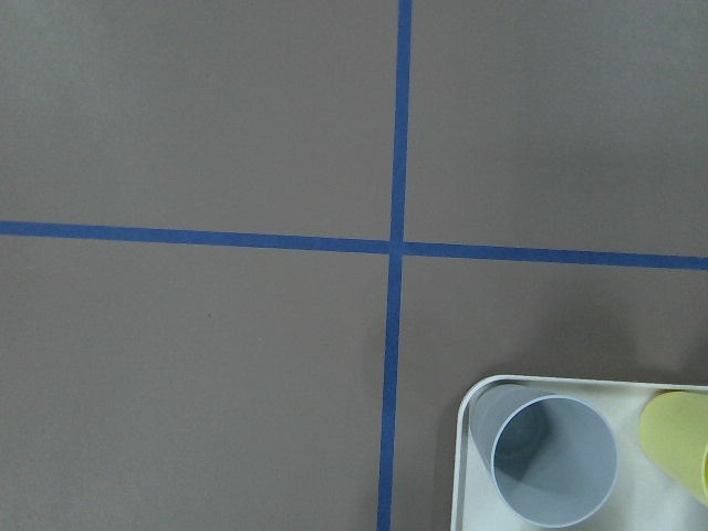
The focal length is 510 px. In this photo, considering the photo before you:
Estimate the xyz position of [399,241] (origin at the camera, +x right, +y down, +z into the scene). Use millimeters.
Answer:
(34, -20, 383)

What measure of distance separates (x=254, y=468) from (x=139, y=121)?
0.27 m

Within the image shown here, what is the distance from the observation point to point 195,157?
0.38 m

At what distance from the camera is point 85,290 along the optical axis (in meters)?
0.37

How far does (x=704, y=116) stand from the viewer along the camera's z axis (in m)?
0.40

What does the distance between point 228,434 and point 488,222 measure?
24.7cm

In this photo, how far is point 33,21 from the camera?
370 millimetres

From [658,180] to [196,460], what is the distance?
0.41 meters

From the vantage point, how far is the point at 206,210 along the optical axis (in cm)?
37.6

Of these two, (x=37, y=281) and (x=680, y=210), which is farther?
(x=680, y=210)

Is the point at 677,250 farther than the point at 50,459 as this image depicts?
Yes

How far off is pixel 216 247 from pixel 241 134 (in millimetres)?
85

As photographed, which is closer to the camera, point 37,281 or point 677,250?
point 37,281

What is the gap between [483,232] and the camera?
38.6 centimetres

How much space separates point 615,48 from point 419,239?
0.21m

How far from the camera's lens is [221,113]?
0.38 metres

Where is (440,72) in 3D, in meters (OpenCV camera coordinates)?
(0.065, -0.147, 0.385)

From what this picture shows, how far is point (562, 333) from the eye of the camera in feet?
1.27

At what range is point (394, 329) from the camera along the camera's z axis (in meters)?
0.38

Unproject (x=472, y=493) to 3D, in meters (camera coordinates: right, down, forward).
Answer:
(0.088, 0.167, 0.381)

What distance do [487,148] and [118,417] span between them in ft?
1.10
